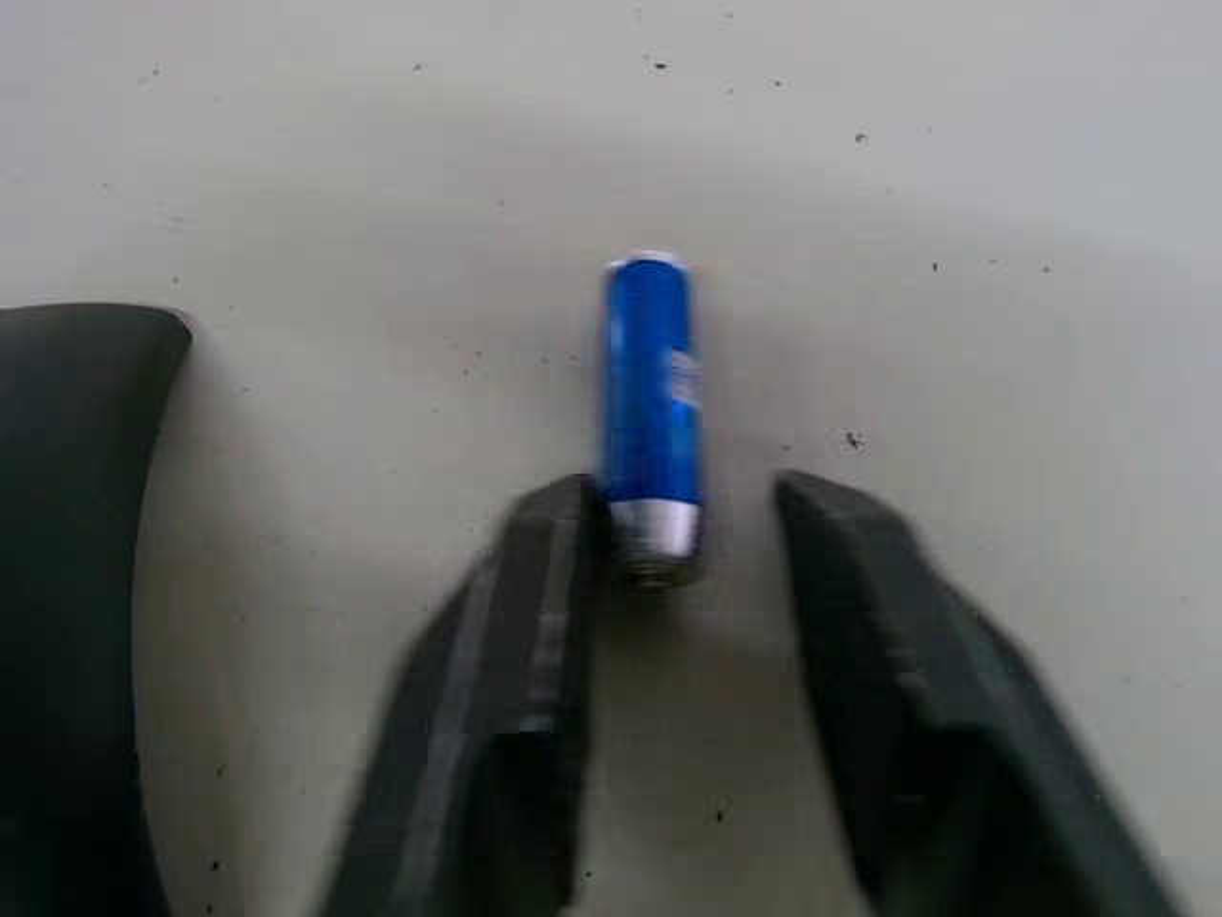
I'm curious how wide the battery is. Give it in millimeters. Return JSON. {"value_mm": 13}
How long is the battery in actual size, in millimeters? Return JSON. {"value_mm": 48}
